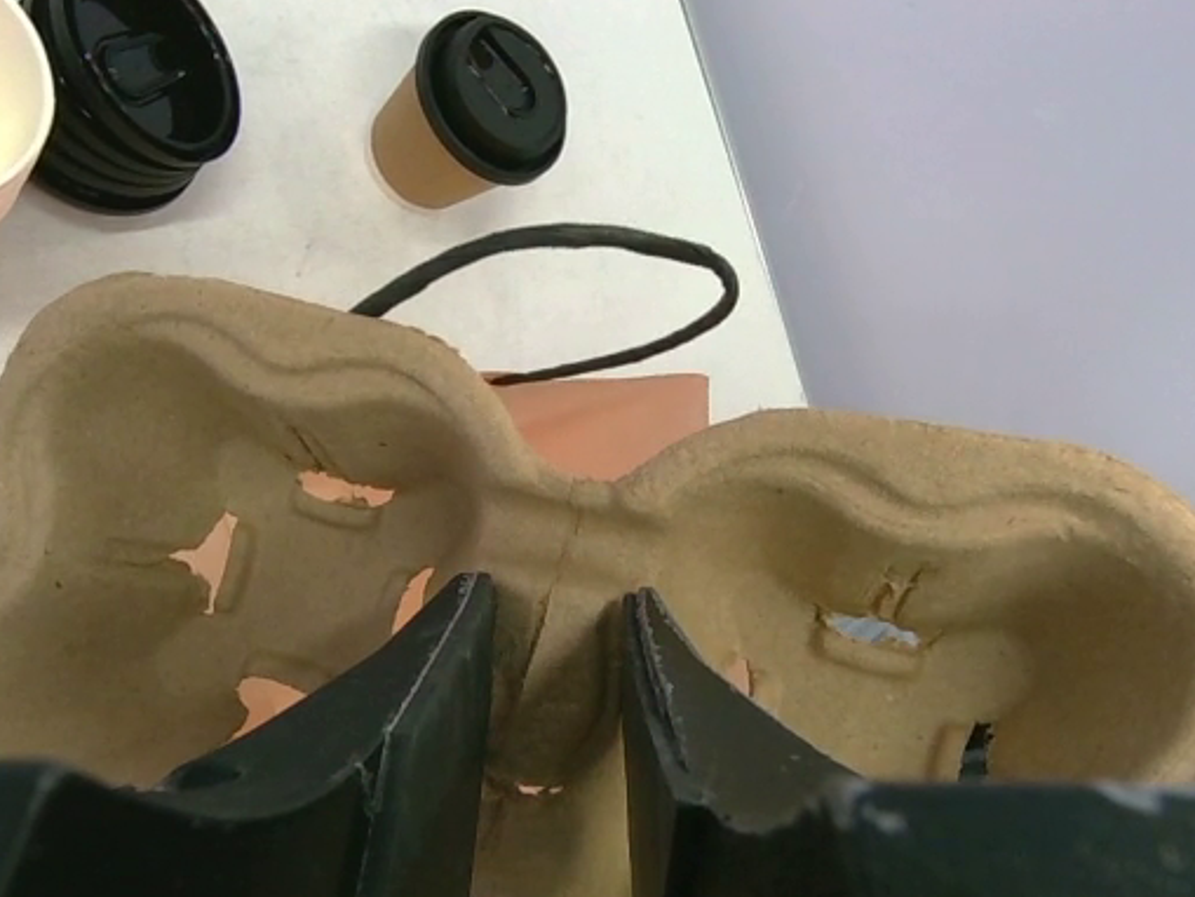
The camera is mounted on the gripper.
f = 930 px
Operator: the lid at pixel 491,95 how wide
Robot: 8.7 centimeters.
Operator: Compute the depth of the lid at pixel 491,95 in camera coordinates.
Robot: 45.8 centimeters.
